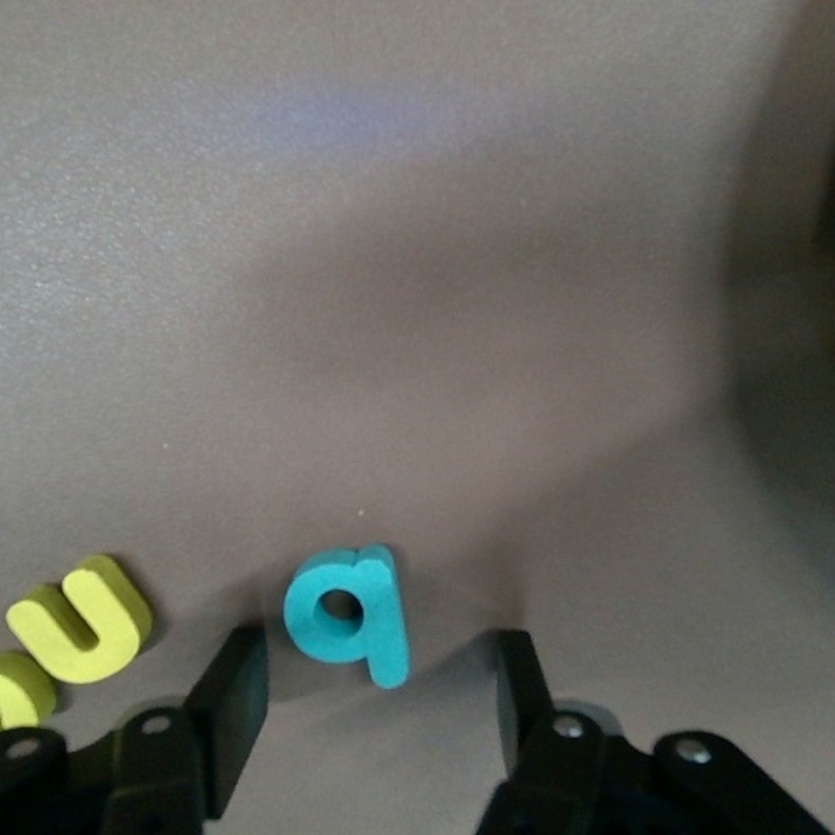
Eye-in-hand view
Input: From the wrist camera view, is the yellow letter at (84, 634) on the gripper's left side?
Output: Yes.
